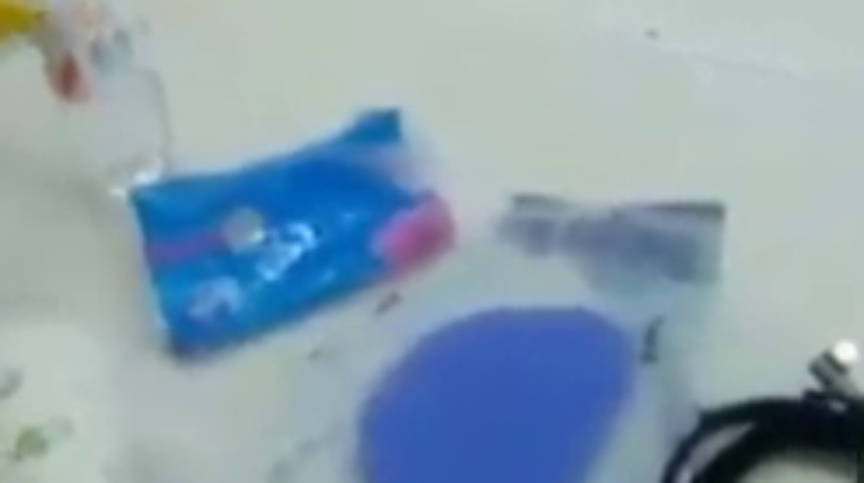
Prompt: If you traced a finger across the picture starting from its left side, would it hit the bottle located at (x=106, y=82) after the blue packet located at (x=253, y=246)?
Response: no

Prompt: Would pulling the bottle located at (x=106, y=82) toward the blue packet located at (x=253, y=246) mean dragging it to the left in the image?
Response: no

